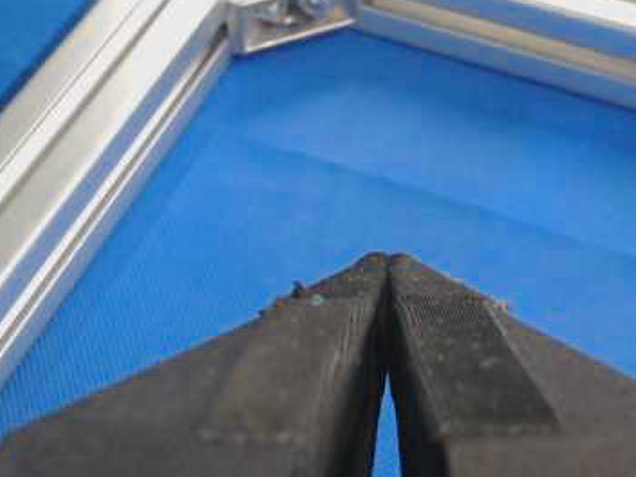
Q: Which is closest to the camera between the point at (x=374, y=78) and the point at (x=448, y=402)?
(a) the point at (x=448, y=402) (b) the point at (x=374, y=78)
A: a
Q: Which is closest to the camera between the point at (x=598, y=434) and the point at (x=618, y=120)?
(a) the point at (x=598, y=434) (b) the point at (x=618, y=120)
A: a
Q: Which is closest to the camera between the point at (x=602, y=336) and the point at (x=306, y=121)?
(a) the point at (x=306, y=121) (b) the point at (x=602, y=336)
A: b
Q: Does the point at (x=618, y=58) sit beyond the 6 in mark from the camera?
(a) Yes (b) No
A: a
